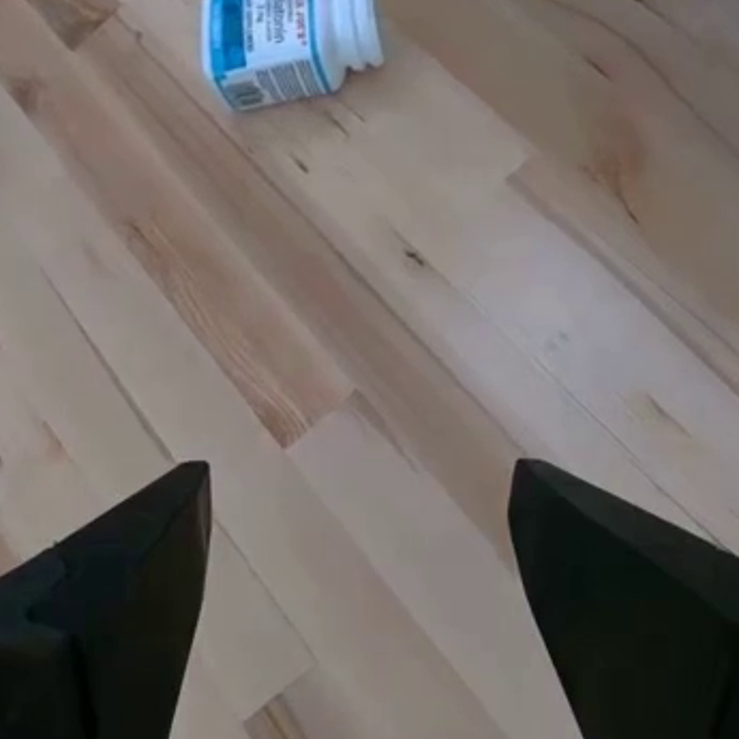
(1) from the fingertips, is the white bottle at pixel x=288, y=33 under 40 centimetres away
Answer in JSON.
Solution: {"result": true}
